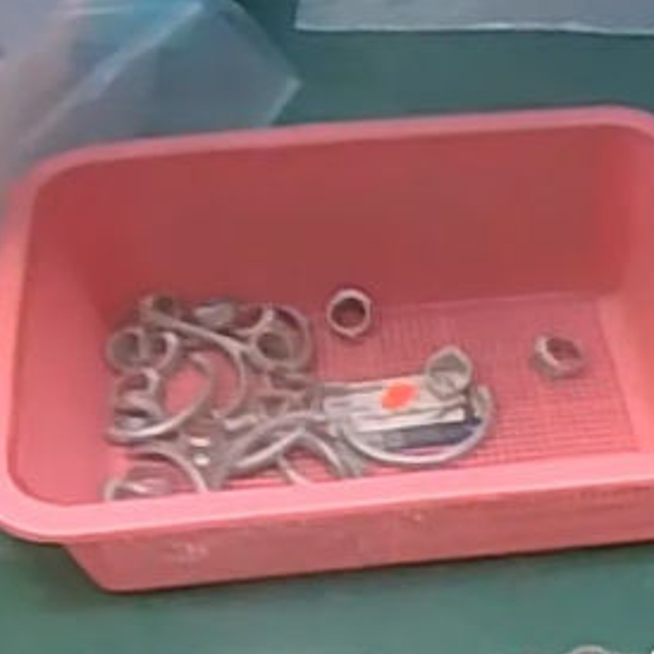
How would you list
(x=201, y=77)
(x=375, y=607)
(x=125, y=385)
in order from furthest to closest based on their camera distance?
(x=201, y=77)
(x=125, y=385)
(x=375, y=607)

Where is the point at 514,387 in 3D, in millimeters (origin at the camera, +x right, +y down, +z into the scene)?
(84, 27, 645)

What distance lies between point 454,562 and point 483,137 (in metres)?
0.207

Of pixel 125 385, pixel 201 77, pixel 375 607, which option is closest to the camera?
pixel 375 607

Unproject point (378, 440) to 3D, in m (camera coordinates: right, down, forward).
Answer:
(0.022, 0.049, 0.629)

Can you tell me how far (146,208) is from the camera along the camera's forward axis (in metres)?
0.662

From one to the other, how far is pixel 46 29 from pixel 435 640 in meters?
0.367

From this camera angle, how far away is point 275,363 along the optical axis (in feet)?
2.166

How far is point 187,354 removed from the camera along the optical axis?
660 mm

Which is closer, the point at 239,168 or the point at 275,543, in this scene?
the point at 275,543

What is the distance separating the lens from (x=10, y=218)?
2.046ft

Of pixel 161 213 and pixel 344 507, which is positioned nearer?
pixel 344 507

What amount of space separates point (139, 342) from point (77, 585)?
0.122 metres

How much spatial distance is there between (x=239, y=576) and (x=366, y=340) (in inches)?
5.88

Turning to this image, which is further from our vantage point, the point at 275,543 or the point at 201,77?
the point at 201,77

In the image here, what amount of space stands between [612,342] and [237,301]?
17.5 cm

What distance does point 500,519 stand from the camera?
1.909 feet

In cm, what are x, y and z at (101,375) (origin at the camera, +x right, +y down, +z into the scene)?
(-10.0, 2.2, 65.4)

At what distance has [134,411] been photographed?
629mm

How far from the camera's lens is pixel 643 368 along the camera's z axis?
0.638 m

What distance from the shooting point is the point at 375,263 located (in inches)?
27.46

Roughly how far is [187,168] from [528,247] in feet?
0.539

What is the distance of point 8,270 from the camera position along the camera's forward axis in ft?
1.981
